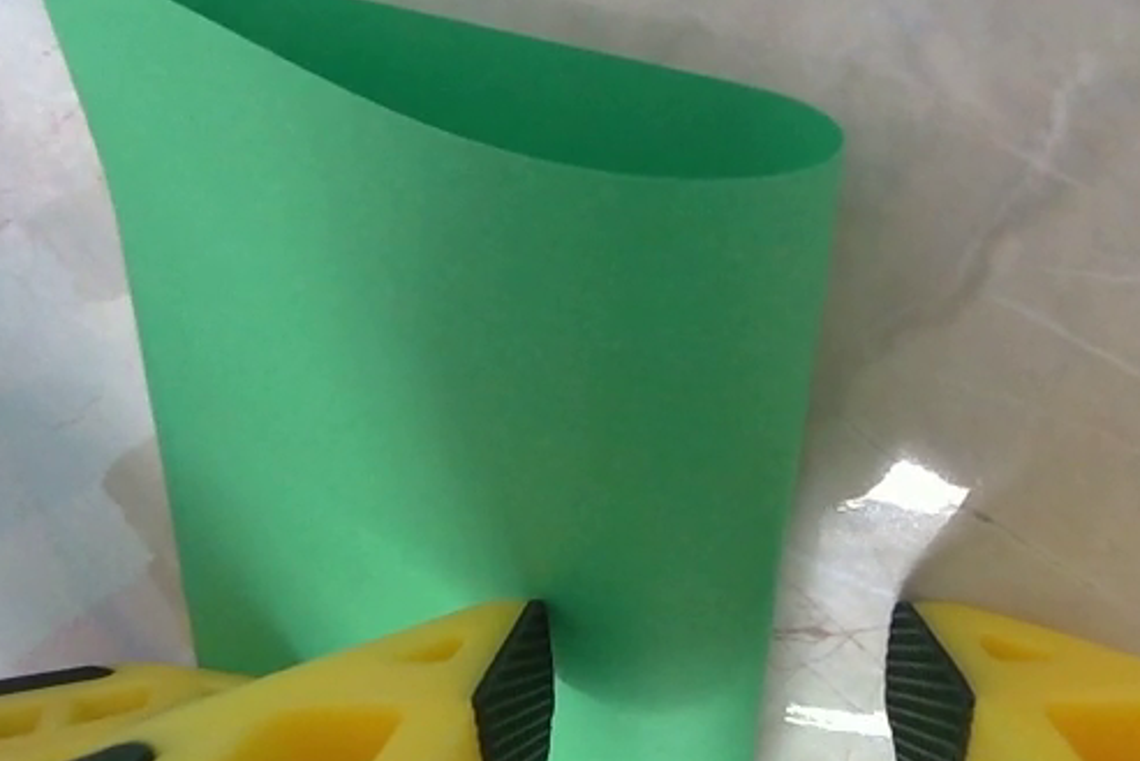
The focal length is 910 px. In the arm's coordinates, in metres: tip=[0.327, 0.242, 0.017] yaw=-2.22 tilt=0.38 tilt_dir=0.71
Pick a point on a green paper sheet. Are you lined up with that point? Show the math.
Green paper sheet: at (477, 287)
Going straight down, the gripper lands at: (732, 623)
Gap right in the image ≈ -0.026 m
Gap up in the image ≈ 0.036 m
Image right, in the arm's axes = (cos(yaw), sin(yaw)) = (cos(-2.22), sin(-2.22)) = (-0.605, -0.797)
Image up, in the arm's axes = (-sin(yaw), cos(yaw)) = (0.797, -0.605)
Move = gap right · image right + gap up · image up = -0.026 · (-0.605, -0.797) + 0.036 · (0.797, -0.605) = (0.044, -0.001) m
New position = tip + move = (0.327, 0.242) + (0.044, -0.001) = (0.371, 0.241) m
Length of the move = √(0.044² + (-0.001)²) = 0.044 m
Lined up (within 0.02 m)? 0.044 ≥ 0.02, so no
